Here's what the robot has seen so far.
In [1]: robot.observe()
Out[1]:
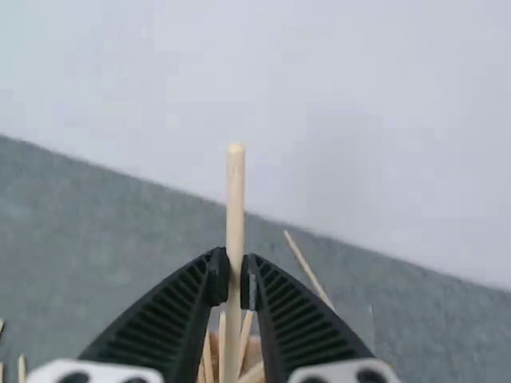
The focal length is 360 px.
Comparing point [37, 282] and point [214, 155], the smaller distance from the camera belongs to point [37, 282].
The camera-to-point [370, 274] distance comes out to 0.518 m.
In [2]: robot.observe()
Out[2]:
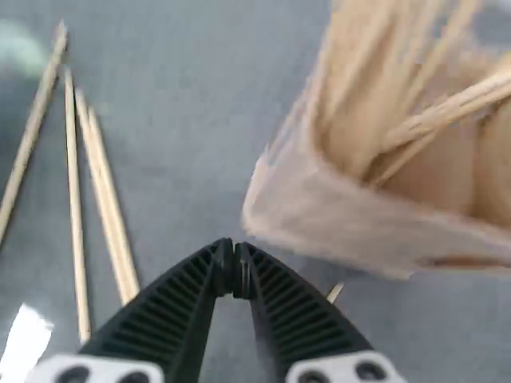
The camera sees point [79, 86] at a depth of 0.277 m.
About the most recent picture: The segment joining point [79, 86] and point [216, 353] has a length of 0.218 m.
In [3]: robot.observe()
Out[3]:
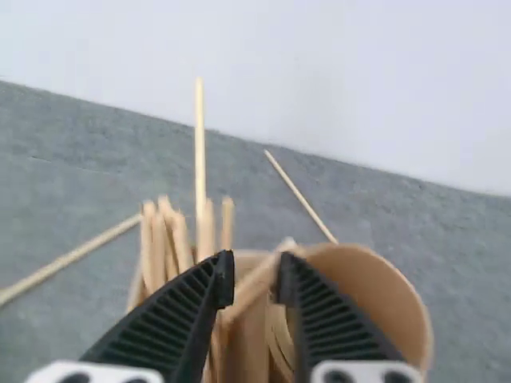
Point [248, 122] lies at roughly 0.504 m from the camera.
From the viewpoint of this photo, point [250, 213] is 0.416 m away.
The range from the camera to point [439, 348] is 0.363 m.
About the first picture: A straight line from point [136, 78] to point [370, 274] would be 0.412 m long.
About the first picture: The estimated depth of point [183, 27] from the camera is 0.403 m.
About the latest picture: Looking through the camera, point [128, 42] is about 0.427 m away.
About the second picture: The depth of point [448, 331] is 0.269 m.
